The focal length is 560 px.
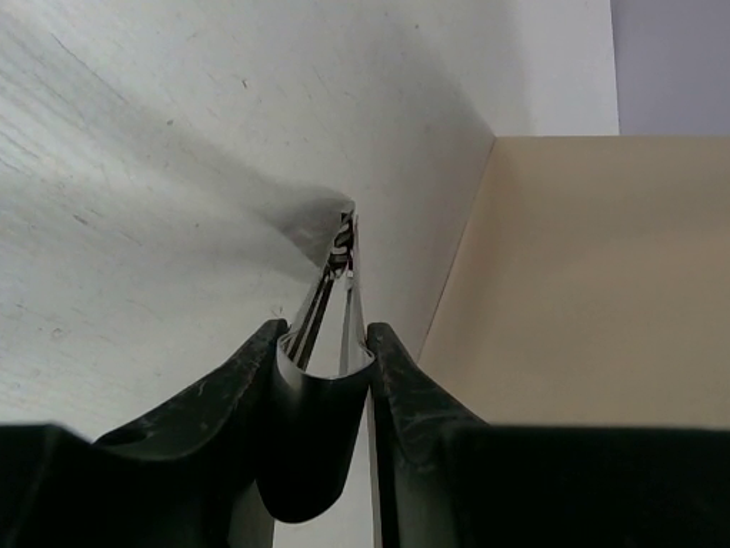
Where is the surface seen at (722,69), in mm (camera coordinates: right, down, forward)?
(429, -247, 679)

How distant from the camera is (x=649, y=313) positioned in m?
0.35

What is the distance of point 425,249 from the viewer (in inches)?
17.00

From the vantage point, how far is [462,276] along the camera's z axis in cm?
46.8

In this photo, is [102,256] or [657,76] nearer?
[102,256]

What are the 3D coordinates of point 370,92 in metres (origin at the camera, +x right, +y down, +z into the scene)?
(0.003, -0.106, 0.327)

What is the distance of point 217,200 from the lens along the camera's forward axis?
25.7 centimetres

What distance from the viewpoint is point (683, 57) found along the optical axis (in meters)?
0.69

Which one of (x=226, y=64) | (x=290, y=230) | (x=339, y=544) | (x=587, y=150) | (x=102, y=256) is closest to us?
(x=102, y=256)

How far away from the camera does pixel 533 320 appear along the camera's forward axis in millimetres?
405

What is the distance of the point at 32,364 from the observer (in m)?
0.20

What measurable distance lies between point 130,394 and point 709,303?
1.021ft

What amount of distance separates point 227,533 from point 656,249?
342 mm

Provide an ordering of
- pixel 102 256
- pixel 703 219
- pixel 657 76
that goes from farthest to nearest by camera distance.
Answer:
pixel 657 76 → pixel 703 219 → pixel 102 256

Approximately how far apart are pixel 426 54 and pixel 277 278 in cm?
18.0

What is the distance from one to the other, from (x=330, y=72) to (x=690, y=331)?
0.25m

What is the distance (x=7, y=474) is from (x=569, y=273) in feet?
1.29

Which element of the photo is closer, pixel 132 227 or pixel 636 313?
pixel 132 227

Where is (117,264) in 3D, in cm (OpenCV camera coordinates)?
(-10.0, -0.4, 22.3)

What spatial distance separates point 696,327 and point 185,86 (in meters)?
0.30

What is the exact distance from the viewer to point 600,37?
65.0cm

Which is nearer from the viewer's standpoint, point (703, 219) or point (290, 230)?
point (290, 230)

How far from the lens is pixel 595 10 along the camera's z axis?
1.990 ft
